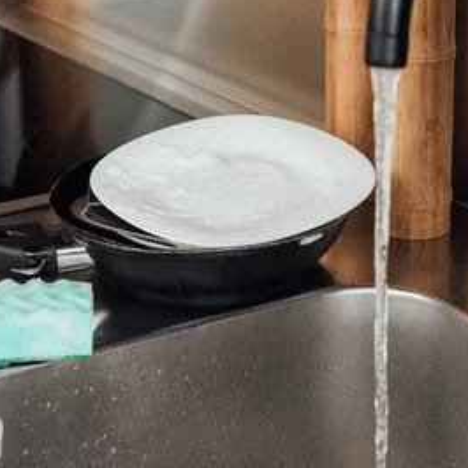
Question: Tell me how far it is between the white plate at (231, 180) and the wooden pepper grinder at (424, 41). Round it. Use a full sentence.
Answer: A straight line from the white plate at (231, 180) to the wooden pepper grinder at (424, 41) would be 0.2 m long.

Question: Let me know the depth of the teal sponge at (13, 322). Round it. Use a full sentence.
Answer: The image puts the teal sponge at (13, 322) at a depth of 1.7 m.

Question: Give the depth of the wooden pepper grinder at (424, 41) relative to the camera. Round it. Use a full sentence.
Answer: The estimated depth of the wooden pepper grinder at (424, 41) from the camera is 1.8 m.

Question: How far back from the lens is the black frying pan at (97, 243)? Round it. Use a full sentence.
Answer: In camera coordinates, the black frying pan at (97, 243) has a depth of 1.7 m.

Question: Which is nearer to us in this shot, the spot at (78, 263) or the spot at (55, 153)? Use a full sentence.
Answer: Of the spot at (78, 263) and the spot at (55, 153), the one in front from the camera's view is the spot at (78, 263).

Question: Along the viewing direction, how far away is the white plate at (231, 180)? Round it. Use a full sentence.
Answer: From the look of it, the white plate at (231, 180) is 1.9 m from the camera.

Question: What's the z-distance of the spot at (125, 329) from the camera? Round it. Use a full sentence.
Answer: The depth of the spot at (125, 329) is 1.7 m.

